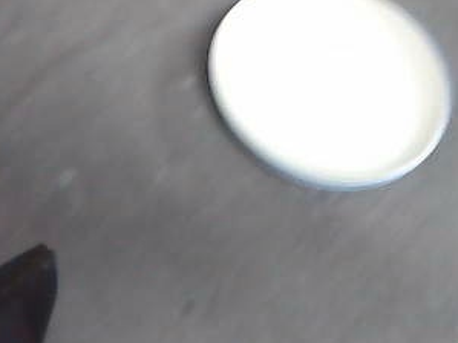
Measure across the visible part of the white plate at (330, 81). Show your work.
Physical size: about 20.7 cm
Opposite edges: (226, 13), (430, 149)
Size in the image = sqrt((430 - 226)^2 + (149 - 13)^2) = 245 px
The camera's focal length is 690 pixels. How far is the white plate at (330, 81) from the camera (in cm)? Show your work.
Depth = focal length * physical size / size in the image = 690 * 20.7 / 245 = 58.3 cm
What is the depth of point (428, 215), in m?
0.57
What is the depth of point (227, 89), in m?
0.57
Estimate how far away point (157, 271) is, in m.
0.50
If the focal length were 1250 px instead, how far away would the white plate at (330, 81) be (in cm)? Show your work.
Depth = focal length * physical size / size in the image = 1250 * 20.7 / 245 = 105.6 cm
